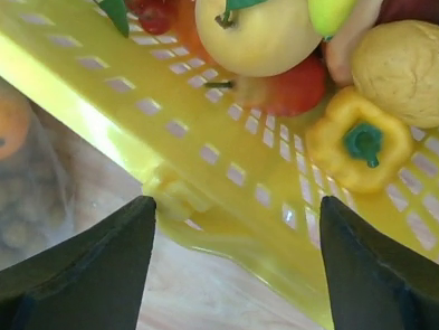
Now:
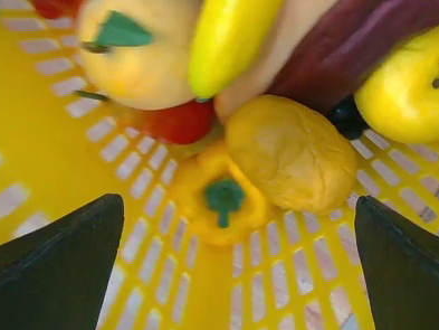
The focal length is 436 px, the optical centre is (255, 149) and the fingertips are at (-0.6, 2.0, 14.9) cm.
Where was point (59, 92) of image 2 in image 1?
[194, 85]
